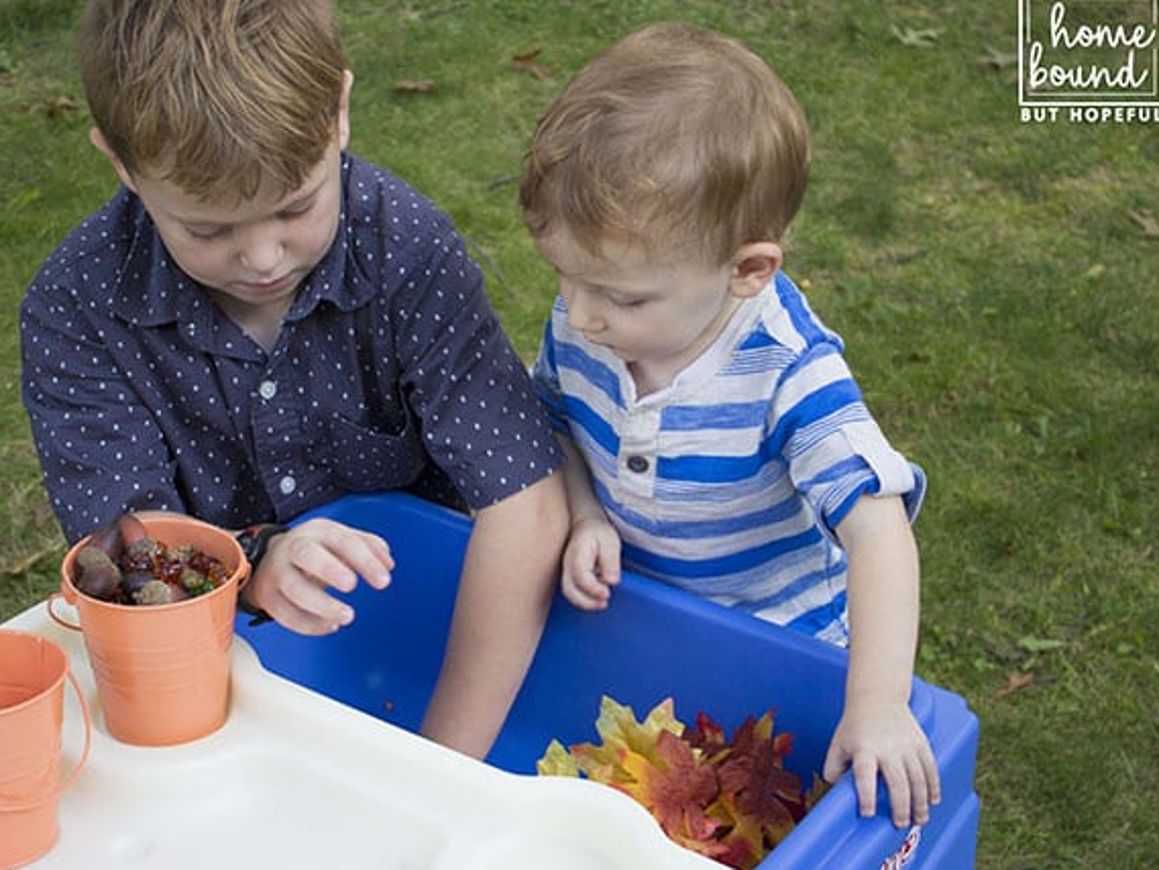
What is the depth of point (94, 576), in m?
1.106
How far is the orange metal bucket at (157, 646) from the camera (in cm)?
110.7
